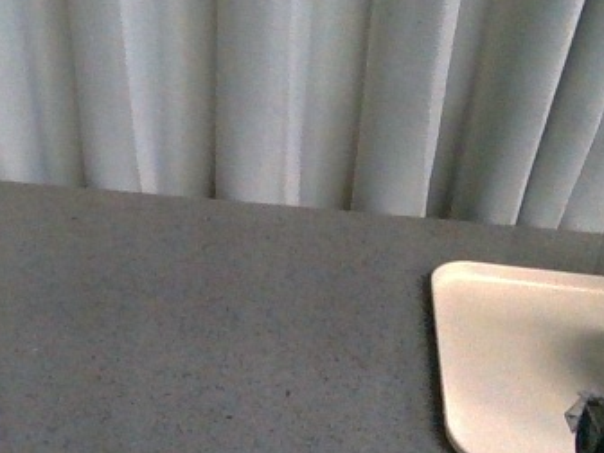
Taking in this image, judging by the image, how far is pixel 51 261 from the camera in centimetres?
57.4

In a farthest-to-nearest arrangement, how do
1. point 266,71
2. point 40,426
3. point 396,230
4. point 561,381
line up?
point 396,230 → point 266,71 → point 561,381 → point 40,426

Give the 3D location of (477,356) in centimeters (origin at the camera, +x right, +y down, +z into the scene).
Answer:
(11.8, 9.0, 50.3)

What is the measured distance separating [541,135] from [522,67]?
0.066 metres

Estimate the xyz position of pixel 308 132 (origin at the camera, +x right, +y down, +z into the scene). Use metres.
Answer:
(0.004, -0.087, 0.679)

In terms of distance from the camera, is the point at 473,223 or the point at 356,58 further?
the point at 473,223

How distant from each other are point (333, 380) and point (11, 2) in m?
0.434

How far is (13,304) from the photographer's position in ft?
1.686

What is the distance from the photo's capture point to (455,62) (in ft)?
2.090

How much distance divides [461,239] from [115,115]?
0.330 metres

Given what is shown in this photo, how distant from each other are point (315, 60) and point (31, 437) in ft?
1.321

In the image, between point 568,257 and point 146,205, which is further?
point 146,205

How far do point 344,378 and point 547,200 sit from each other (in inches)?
12.06

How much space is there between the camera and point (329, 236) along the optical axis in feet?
2.133

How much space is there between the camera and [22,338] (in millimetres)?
477

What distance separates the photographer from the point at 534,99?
619 mm

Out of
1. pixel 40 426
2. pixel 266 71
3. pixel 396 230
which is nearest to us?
pixel 40 426

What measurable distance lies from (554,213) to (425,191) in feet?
0.388

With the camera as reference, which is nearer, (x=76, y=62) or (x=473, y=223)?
(x=76, y=62)

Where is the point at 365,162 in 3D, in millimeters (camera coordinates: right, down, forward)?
(57, -58, 683)

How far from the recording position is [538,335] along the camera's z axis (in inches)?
20.93

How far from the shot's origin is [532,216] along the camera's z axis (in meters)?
0.691

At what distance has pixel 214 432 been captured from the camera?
416mm
